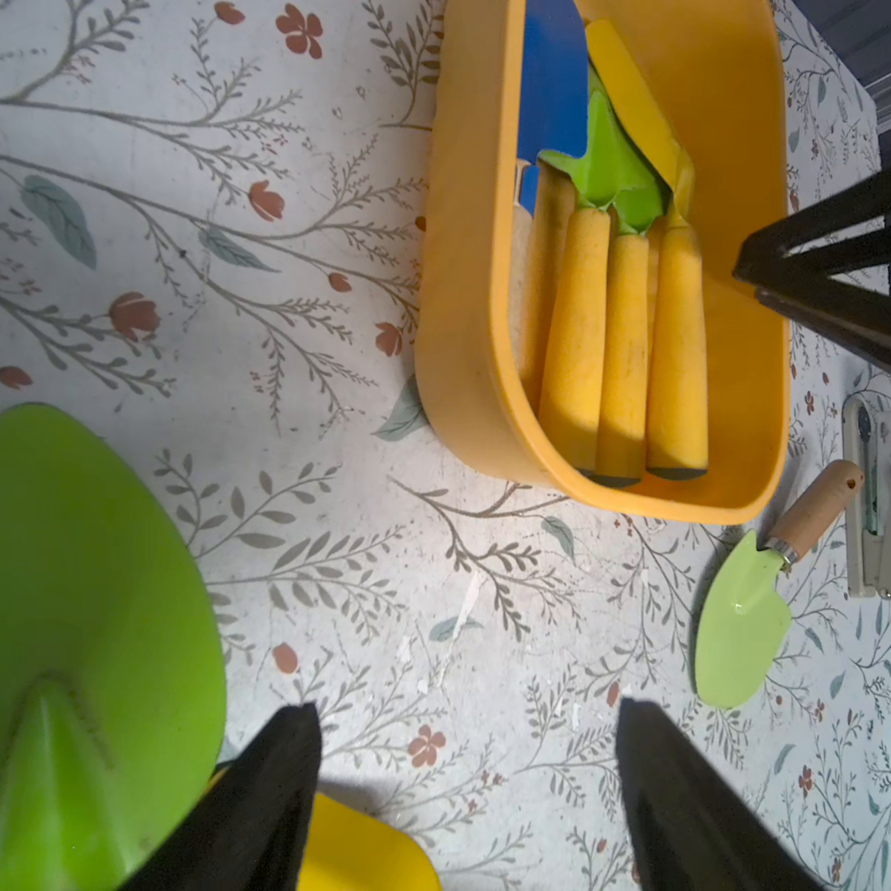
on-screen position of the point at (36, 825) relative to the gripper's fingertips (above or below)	below
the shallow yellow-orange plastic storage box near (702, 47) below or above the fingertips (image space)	above
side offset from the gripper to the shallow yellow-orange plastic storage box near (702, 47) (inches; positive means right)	4.8
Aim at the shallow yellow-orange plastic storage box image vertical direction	up
